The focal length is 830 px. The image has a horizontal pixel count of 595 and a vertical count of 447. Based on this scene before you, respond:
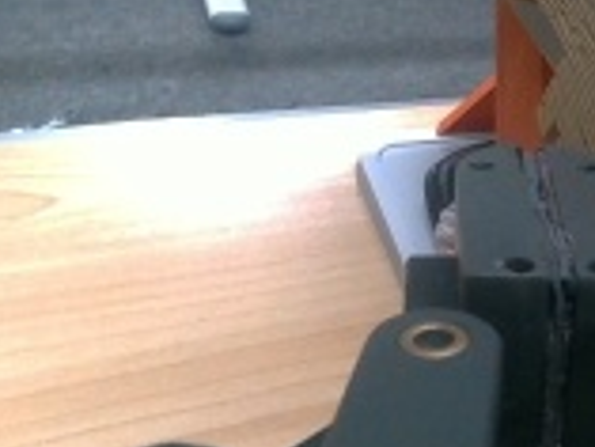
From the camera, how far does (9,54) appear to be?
1.387 metres

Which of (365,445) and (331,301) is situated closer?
(365,445)

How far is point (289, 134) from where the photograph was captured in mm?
433

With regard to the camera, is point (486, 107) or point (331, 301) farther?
point (486, 107)

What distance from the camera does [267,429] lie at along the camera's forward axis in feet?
1.058

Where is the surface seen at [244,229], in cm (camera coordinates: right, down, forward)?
(-2.2, 0.3, 38.7)

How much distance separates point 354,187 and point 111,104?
0.995 m

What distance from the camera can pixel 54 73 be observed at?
1371 mm

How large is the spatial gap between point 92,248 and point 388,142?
0.155m

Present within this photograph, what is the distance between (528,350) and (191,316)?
279mm

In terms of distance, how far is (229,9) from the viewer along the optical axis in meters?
1.474

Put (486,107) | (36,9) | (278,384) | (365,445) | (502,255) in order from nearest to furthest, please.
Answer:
(365,445)
(502,255)
(278,384)
(486,107)
(36,9)

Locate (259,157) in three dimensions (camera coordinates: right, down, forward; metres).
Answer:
(-0.017, -0.033, 0.419)

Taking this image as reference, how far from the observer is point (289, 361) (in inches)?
13.51

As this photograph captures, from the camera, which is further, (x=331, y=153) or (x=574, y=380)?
(x=331, y=153)

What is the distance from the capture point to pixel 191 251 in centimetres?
37.6

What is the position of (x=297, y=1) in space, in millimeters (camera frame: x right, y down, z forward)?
(6, -417, 1581)

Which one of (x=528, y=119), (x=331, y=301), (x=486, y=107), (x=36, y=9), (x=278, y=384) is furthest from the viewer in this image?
(x=36, y=9)

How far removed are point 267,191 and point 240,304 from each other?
0.068 m

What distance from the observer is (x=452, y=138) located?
16.83 inches

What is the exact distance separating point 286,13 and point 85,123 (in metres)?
0.447

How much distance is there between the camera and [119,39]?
1442 millimetres

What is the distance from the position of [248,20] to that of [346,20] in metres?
0.195
